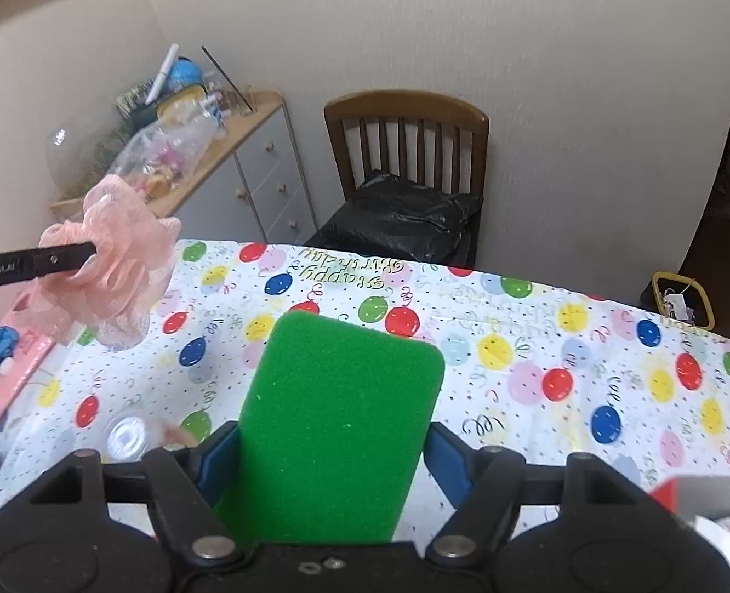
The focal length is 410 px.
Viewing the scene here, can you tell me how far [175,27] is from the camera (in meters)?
0.920

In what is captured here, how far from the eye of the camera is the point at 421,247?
0.942 meters

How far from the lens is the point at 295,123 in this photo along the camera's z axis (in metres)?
1.126

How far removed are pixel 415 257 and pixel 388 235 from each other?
95 millimetres

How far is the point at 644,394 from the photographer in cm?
36.8

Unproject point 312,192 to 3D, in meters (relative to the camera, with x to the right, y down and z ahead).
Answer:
(-0.169, -0.345, 1.306)

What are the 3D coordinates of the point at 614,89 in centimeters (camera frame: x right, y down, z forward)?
(62.9, -53.4, 78.9)

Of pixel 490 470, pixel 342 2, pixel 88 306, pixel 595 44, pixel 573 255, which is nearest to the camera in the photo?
pixel 490 470

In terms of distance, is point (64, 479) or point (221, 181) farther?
point (221, 181)

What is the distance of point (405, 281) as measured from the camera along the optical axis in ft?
1.724

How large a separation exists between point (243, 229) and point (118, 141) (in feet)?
1.273

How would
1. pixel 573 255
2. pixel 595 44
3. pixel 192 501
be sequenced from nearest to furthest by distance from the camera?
pixel 192 501 < pixel 595 44 < pixel 573 255

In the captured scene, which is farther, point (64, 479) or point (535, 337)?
point (535, 337)

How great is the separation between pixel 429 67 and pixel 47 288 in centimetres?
98.0

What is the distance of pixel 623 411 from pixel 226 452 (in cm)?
41.2

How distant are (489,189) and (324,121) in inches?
20.11

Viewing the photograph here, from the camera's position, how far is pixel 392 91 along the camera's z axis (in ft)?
3.153

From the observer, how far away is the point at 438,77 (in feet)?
3.038

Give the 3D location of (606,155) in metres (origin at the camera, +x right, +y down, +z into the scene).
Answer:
(0.658, -0.396, 0.925)

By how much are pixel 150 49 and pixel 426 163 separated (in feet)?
2.890

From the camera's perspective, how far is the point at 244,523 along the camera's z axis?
11.0 cm

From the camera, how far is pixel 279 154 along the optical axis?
3.571ft

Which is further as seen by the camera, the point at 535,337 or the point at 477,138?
the point at 477,138
